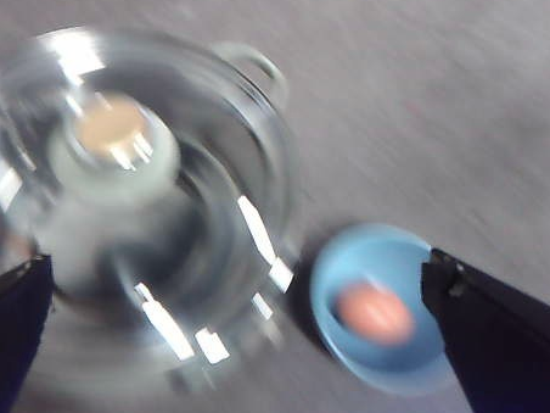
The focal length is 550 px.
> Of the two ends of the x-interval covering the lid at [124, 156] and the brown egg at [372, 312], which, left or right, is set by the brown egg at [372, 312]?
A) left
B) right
B)
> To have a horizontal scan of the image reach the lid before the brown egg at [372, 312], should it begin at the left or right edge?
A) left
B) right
A)
